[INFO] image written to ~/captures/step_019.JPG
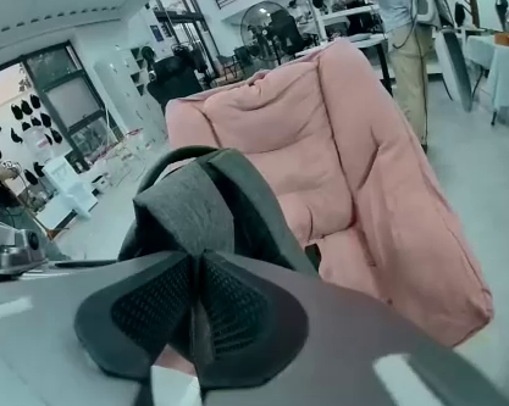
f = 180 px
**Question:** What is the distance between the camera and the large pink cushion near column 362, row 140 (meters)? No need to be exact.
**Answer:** About 0.4 m.

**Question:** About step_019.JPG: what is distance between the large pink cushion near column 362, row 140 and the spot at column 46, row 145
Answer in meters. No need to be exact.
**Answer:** About 2.9 m.

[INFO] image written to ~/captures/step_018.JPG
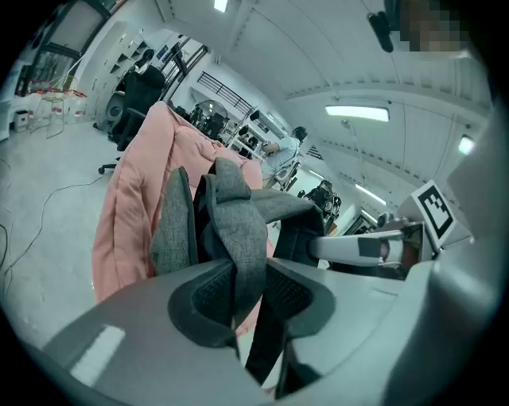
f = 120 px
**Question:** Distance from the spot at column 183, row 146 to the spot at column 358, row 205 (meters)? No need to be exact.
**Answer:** About 6.7 m.

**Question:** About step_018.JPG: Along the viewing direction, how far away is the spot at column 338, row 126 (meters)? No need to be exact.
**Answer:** About 2.4 m.

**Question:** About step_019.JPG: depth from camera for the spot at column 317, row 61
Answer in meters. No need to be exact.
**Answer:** About 0.5 m.

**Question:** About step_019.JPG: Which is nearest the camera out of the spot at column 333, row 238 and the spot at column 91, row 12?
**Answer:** The spot at column 333, row 238.

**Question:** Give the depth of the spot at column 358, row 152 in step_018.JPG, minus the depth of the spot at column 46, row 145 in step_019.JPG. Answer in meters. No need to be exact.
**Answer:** 1.3 m.

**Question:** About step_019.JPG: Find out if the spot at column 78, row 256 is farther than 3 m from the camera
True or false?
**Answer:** False.

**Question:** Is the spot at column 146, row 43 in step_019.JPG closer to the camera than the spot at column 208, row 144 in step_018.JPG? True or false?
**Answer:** False.

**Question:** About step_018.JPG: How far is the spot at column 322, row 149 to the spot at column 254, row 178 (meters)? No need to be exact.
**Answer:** About 4.3 m.

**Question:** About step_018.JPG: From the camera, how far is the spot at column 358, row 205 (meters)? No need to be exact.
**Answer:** About 4.5 m.

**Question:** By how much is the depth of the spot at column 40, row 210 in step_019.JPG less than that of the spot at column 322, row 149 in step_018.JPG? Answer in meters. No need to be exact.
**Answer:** 2.3 m.

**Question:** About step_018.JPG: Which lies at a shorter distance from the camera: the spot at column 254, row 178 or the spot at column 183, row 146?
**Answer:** The spot at column 183, row 146.

